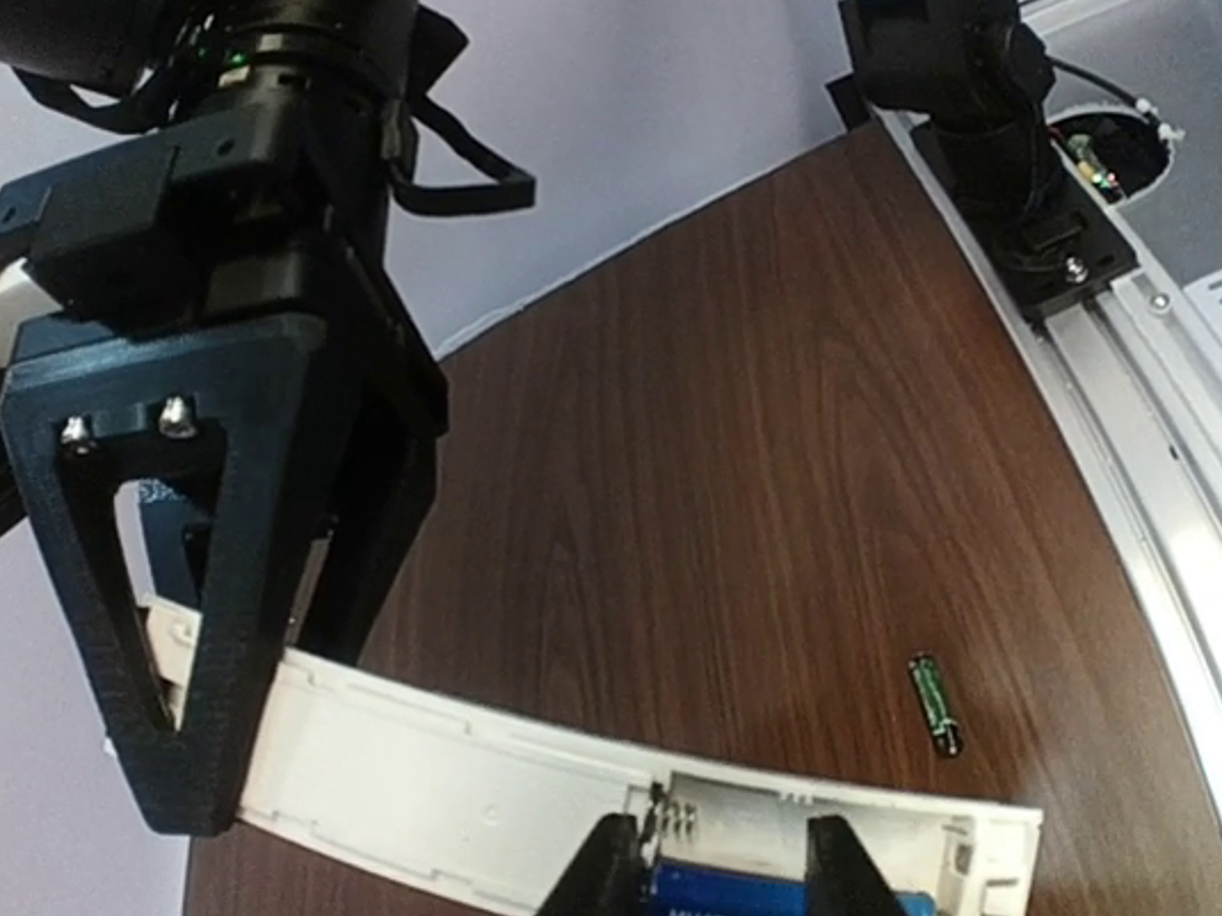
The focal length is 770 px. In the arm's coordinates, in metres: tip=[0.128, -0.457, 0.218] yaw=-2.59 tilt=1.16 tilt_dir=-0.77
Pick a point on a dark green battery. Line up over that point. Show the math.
Dark green battery: pixel (926, 677)
Spot straight below the gripper: (745, 855)
Error right in the image ≈ -0.016 m (measured parallel to the ground, though from here the point appears right of the landing spot)
Error up in the image ≈ 0.093 m
Image right, in the arm's axes = (cos(yaw), sin(yaw)) = (cos(-2.59), sin(-2.59)) = (-0.852, -0.524)
Image up, in the arm's axes = (-sin(yaw), cos(yaw)) = (0.524, -0.852)
Move = error right × image right + error up × image up = -0.016 × (-0.852, -0.524) + 0.093 × (0.524, -0.852) = (0.062, -0.071) m
New position = tip + move = (0.128, -0.457) + (0.062, -0.071) = (0.190, -0.528) m
Length of the move = √(0.062² + (-0.071)²) = 0.094 m
Already lined up (within 0.02 m)? 0.094 ≥ 0.02, so no
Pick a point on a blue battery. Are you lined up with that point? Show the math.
Blue battery: pixel (697, 905)
Spot straight below the gripper: (745, 855)
Error right in the image ≈ -0.005 m
Error up in the image ≈ -0.008 m
Image right, in the arm's axes = (cos(yaw), sin(yaw)) = (cos(-2.59), sin(-2.59)) = (-0.852, -0.524)
Image up, in the arm's axes = (-sin(yaw), cos(yaw)) = (0.524, -0.852)
Move = error right × image right + error up × image up = -0.005 × (-0.852, -0.524) + (-0.008) × (0.524, -0.852) = (0.000, 0.009) m
New position = tip + move = (0.128, -0.457) + (0.000, 0.009) = (0.128, -0.448) m
Length of the move = √(0.000² + 0.009²) = 0.009 m
Lined up (within 0.02 m)? 0.009 < 0.02, so yes
